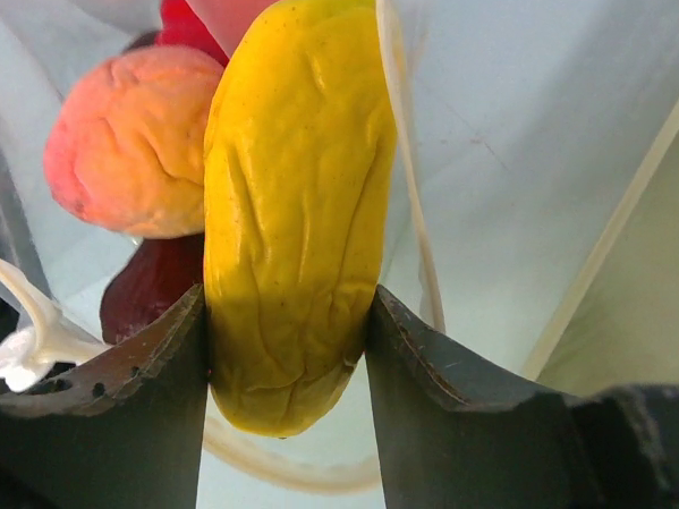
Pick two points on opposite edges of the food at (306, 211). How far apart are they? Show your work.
True span ≈ 4.3 cm
Opposite edges: (206, 211), (386, 212)
Span in pixels = √((386 - 206)² + (212 - 211)²) = 180 px
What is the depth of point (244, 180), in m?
0.110
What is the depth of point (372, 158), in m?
0.110
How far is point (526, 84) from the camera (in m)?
0.314
